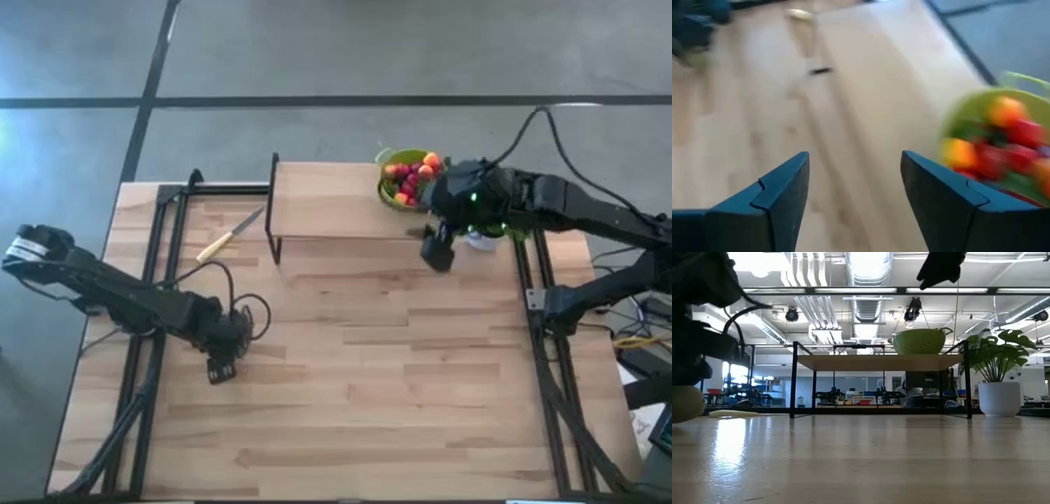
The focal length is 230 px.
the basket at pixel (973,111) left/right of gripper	right
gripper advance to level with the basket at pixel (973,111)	5.2 inches
